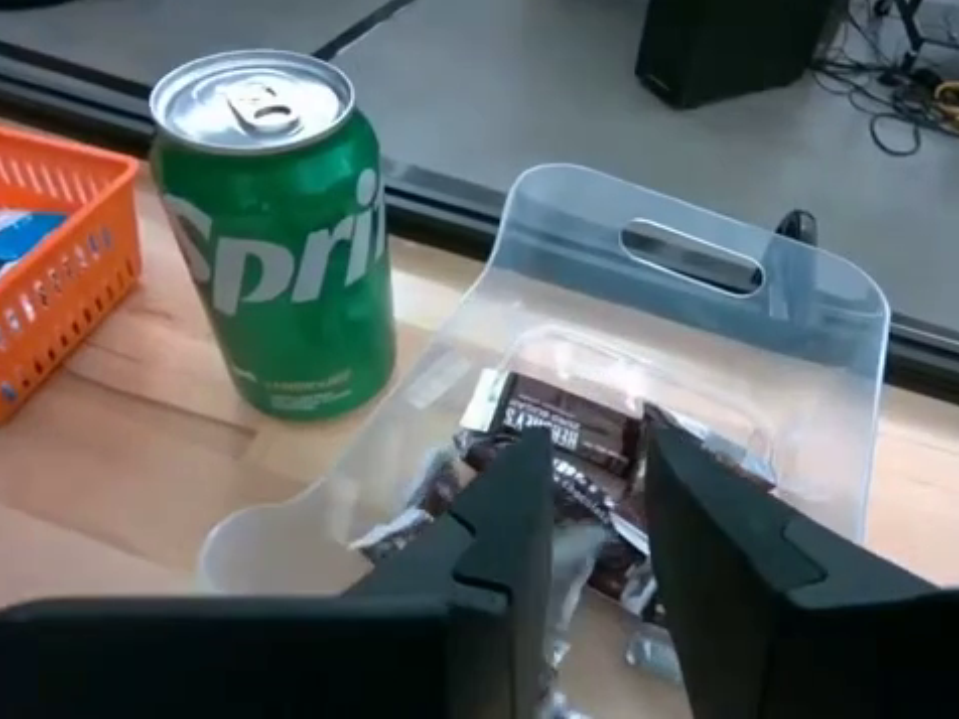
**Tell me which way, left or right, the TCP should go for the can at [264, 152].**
left

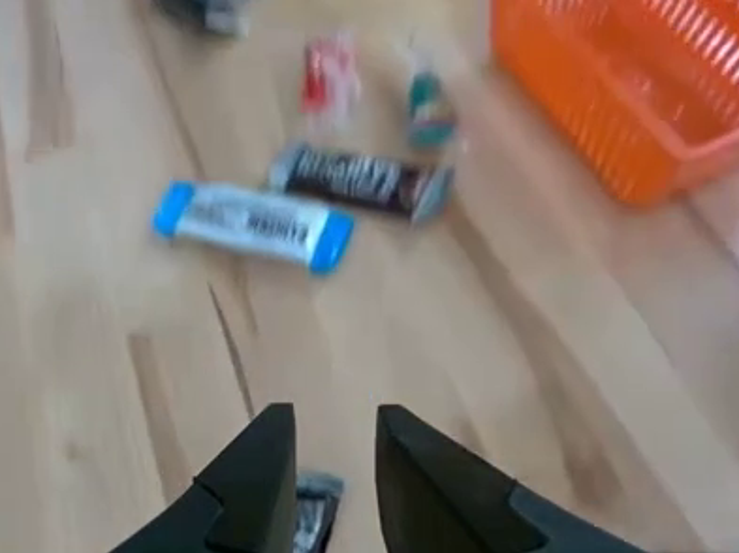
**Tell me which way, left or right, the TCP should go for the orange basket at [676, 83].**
right

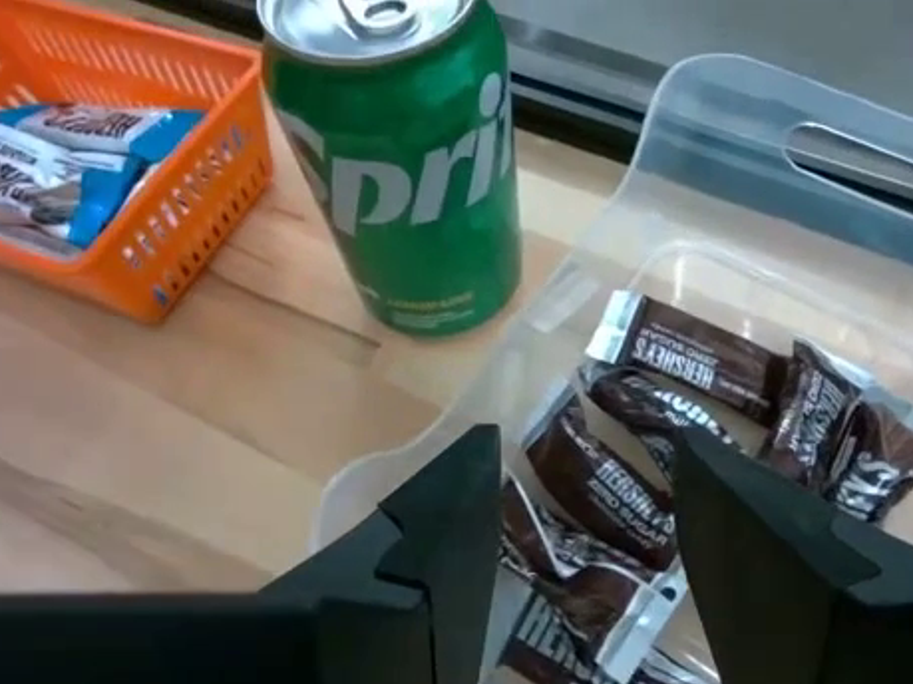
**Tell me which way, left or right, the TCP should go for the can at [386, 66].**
left

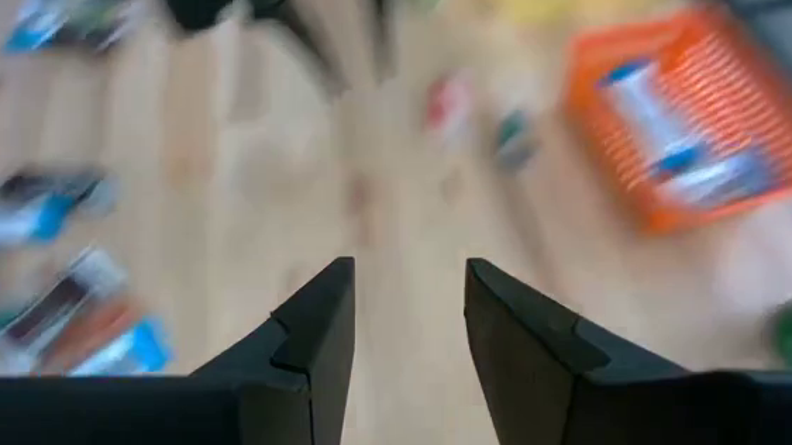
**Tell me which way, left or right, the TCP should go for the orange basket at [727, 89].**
right

